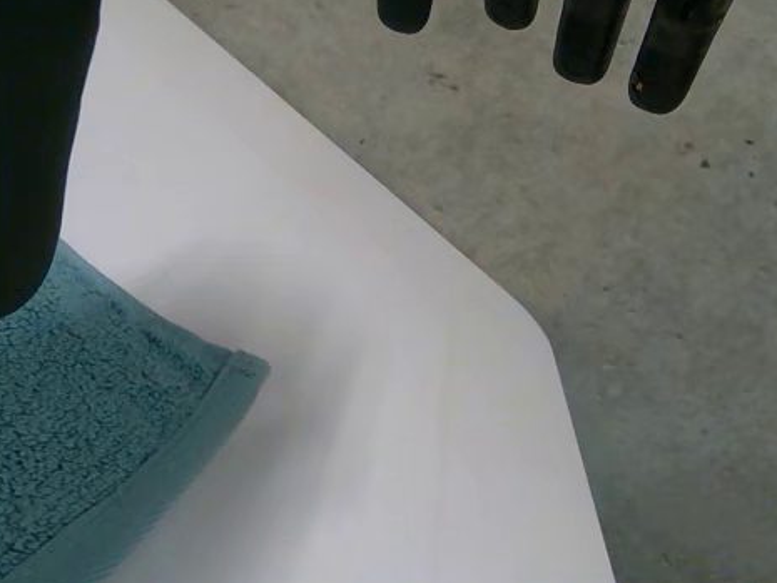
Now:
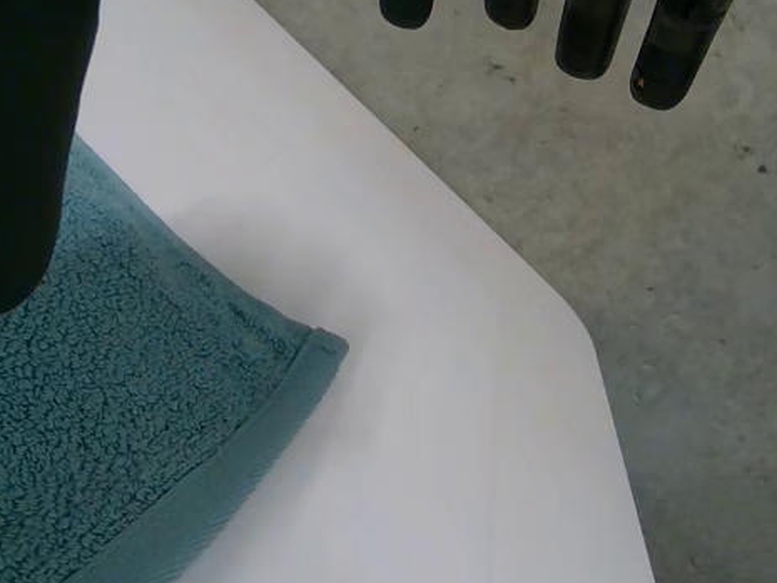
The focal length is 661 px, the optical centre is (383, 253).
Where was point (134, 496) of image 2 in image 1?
[11, 546]
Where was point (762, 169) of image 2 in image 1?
[705, 164]
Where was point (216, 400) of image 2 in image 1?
[120, 433]
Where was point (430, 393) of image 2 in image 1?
[370, 409]
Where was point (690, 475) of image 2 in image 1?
[658, 471]
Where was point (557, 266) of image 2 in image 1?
[511, 271]
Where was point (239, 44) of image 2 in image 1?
[173, 64]
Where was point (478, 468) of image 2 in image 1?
[422, 483]
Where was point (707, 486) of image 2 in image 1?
[675, 482]
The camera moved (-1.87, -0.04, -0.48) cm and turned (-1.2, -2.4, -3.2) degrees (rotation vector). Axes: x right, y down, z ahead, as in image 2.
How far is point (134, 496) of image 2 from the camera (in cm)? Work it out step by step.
In image 1: (11, 546)
Lens distortion: small
Without the rotation = (11, 546) rotated by (1.2, 2.4, 3.2) degrees = (35, 504)
Shift in x = 35 - 134 = -99 px
Pixels from centre = 35 - 383 = -348 px
Depth = (focal length * move right - pixels from centre * move ahead) / shift = (661 * (-1.87) - (-348) * (-0.48)) / (-99) = (-1236.07 - 167.04) / (-99) = -1403.11 / (-99) = 14.2 cm
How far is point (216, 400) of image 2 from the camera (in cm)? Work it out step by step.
In image 1: (120, 433)
Lens distortion: small
Without the rotation = (120, 433) rotated by (1.2, 2.4, 3.2) degrees = (144, 402)
Shift in x = 144 - 216 = -72 px
Pixels from centre = 144 - 383 = -239 px
Depth = (focal length * move right - pixels from centre * move ahead) / shift = (661 * (-1.87) - (-239) * (-0.48)) / (-72) = (-1236.07 - 114.72) / (-72) = -1350.79 / (-72) = 18.8 cm
